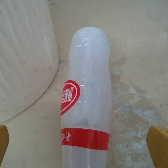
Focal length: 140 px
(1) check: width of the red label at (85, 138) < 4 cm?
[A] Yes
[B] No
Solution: A
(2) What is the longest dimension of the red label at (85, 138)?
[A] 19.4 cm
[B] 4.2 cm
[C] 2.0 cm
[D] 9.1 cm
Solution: B
